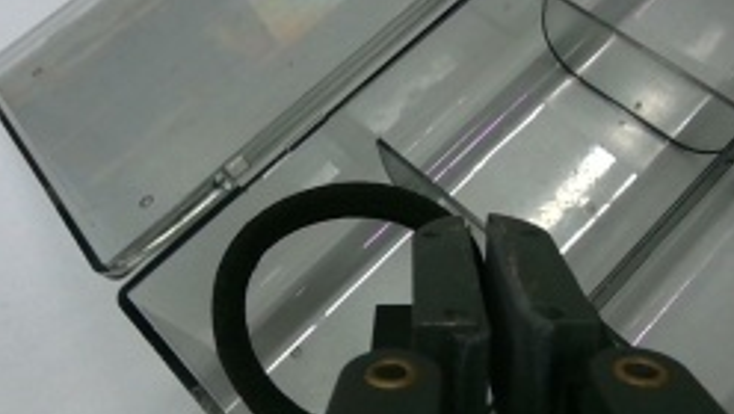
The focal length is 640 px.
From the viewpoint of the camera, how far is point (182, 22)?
8.41 inches

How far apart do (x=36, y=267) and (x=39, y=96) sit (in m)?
0.060

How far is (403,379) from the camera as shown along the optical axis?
0.068 m

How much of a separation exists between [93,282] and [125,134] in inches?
1.82

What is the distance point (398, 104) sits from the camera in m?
0.183

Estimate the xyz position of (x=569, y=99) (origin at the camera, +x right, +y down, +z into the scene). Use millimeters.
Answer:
(56, -30, 173)

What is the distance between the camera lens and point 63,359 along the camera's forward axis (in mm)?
168

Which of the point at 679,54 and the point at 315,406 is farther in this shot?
the point at 679,54

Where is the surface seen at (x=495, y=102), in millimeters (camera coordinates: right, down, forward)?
(36, -29, 177)

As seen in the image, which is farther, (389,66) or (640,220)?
(389,66)

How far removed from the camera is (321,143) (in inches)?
7.17

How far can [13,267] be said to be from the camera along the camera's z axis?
18.4 cm

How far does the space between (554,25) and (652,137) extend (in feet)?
0.142

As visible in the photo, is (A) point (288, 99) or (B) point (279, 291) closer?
(B) point (279, 291)

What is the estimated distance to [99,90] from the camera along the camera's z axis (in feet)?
0.679

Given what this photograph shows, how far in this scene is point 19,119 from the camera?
207 millimetres

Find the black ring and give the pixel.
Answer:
(285, 314)

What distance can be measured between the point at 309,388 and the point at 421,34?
0.107m
